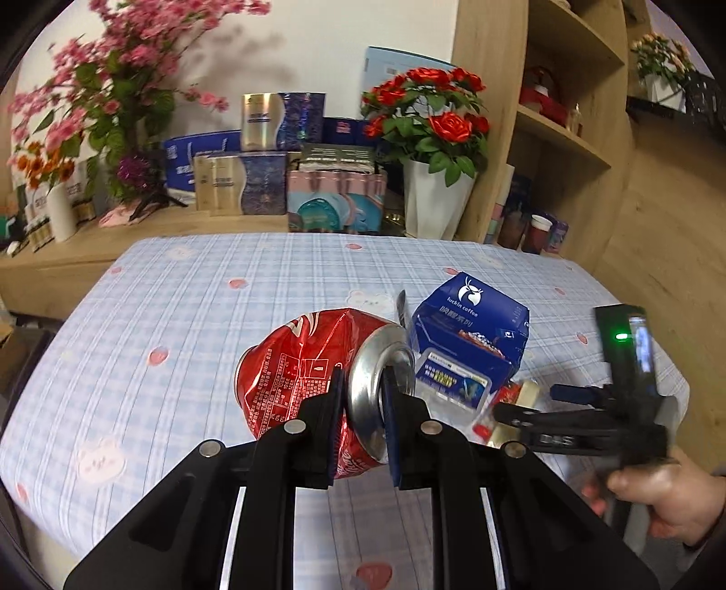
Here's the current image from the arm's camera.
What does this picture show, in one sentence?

A black gripper is at a crushed red can above a table with a pale blue checked cloth, while a hand holds another black device on the right.

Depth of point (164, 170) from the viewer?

25.1 inches

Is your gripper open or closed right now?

It is partly open, with its fingers apart at the can.

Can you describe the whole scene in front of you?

A table covered with a pale blue checked cloth has a dented red can, a dark blue luckin coffee package and some other small items on or above it. Behind it is a wooden surface with boxes, pink flowers and a white vase of red flowers, next to wooden shelves. On the right, a person's hand holds a black device with a green light.

